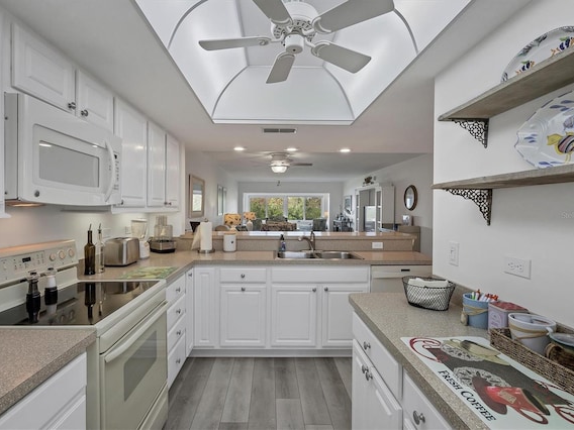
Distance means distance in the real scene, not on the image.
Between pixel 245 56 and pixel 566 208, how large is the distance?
7.49 feet

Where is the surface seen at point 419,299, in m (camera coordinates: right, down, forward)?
(0.63, 0.40, 1.49)

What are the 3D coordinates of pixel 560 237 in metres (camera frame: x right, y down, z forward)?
(0.93, 0.08, 1.10)

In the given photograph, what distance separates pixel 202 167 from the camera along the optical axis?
17.0 feet

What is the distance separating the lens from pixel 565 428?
2.31 ft

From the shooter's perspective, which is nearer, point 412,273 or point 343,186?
point 412,273

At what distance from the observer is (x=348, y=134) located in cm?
316

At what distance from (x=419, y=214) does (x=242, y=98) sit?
406 centimetres

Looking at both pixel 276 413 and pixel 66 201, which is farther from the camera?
pixel 276 413

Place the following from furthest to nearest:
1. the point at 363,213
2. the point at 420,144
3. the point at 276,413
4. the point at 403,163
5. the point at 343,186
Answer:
the point at 343,186 > the point at 363,213 > the point at 403,163 > the point at 420,144 > the point at 276,413

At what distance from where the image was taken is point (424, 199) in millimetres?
5374

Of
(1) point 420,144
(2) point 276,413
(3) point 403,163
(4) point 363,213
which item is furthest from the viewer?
(4) point 363,213

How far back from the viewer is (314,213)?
11.5 meters

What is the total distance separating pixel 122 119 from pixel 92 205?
2.70 feet

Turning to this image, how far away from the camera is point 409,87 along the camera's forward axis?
78.5 inches

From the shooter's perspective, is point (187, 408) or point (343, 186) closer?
point (187, 408)

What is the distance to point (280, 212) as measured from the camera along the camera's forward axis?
11515mm

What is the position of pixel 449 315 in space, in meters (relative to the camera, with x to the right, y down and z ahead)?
(0.73, 0.45, 1.43)

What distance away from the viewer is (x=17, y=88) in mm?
1217

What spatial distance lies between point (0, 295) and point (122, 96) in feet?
4.69

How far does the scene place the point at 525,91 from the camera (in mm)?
1118

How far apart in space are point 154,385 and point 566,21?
241cm

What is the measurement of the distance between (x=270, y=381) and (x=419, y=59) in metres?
2.40
